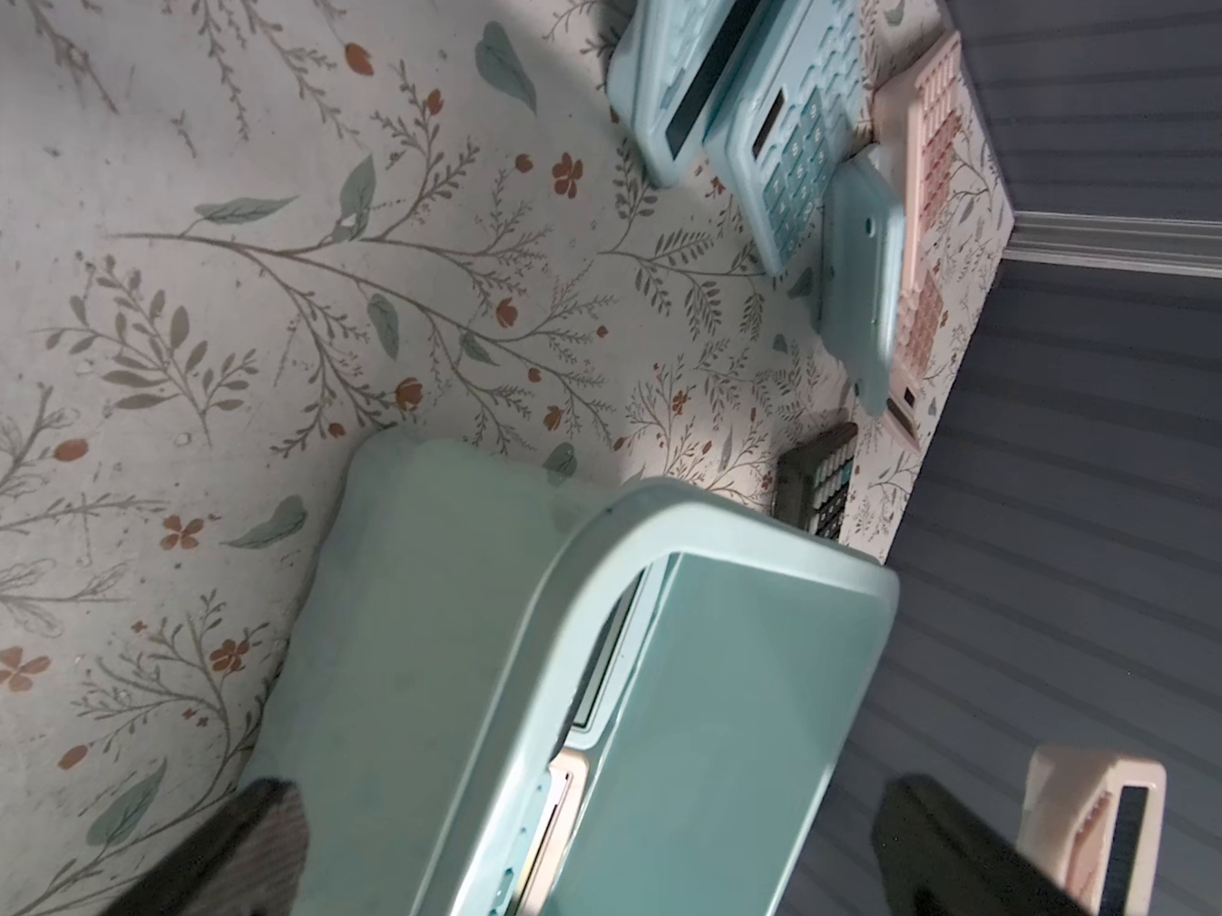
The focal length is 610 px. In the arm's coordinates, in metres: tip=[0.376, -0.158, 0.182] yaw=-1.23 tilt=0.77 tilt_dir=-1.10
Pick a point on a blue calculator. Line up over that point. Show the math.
Blue calculator: at (779, 139)
Spot straight below the gripper: (242, 482)
Gap right in the image ≈ 0.256 m
Gap up in the image ≈ 0.110 m
Image right, in the arm's axes = (cos(yaw), sin(yaw)) = (cos(-1.23), sin(-1.23)) = (0.334, -0.942)
Image up, in the arm's axes = (-sin(yaw), cos(yaw)) = (0.942, 0.334)
Move = gap right × image right + gap up × image up = 0.256 × (0.334, -0.942) + 0.110 × (0.942, 0.334) = (0.189, -0.204) m
Goal = tip + move = (0.376, -0.158) + (0.189, -0.204) = (0.565, -0.362) m
Length of the move = √(0.189² + (-0.204)²) = 0.278 m
Lined up already (within 0.02 m)? 0.278 ≥ 0.02, so no
